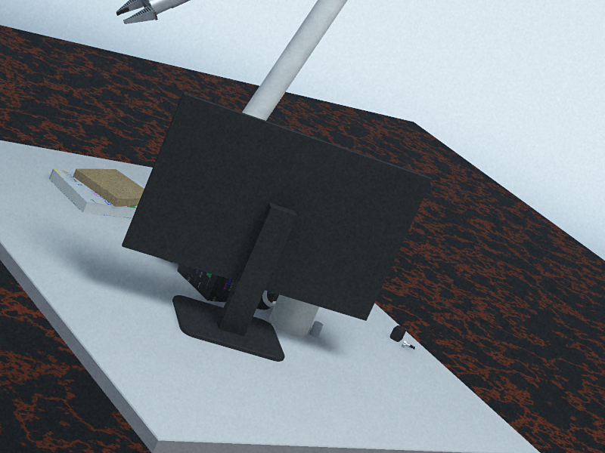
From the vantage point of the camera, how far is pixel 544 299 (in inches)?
285.53

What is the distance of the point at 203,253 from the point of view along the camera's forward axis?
2.901m

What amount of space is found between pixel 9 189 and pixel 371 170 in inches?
32.03

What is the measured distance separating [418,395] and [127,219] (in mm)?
764

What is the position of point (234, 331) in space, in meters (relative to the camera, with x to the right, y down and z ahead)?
(-0.134, 0.206, 2.950)

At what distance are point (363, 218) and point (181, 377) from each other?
0.504 m

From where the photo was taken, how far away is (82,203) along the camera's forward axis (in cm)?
326.2

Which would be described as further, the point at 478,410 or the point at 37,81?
the point at 37,81

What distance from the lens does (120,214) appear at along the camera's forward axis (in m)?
3.320

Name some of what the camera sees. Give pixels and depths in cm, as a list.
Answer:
- monitor [270, 220]: 287.3 cm
- box [111, 186]: 334.0 cm

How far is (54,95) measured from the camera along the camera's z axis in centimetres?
707.9

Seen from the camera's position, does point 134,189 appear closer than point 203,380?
No

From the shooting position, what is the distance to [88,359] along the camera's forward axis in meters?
2.635

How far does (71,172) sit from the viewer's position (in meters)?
3.380

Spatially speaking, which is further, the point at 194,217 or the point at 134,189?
the point at 134,189

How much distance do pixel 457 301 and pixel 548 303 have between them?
72.5 centimetres

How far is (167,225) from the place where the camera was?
2864mm

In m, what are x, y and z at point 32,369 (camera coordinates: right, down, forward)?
(-0.795, 0.423, 4.449)
